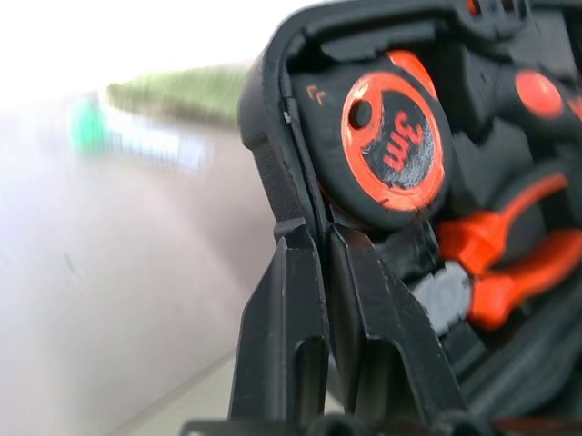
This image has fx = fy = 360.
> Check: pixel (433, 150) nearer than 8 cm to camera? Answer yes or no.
no
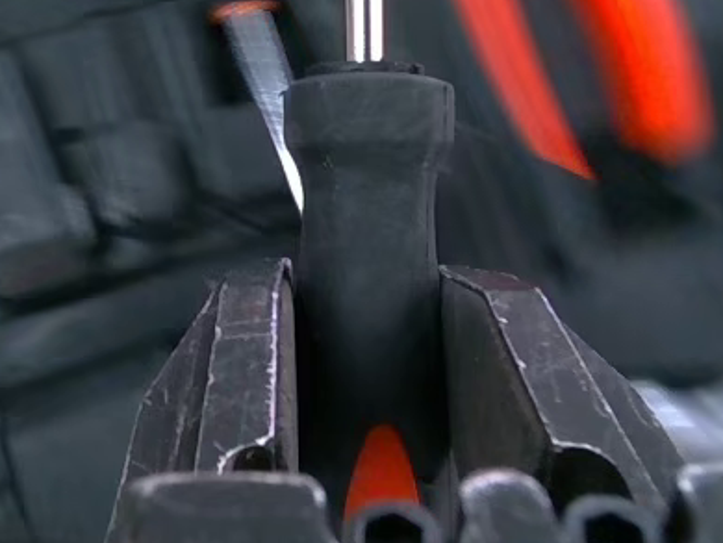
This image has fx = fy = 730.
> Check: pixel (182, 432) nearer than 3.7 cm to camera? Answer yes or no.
no
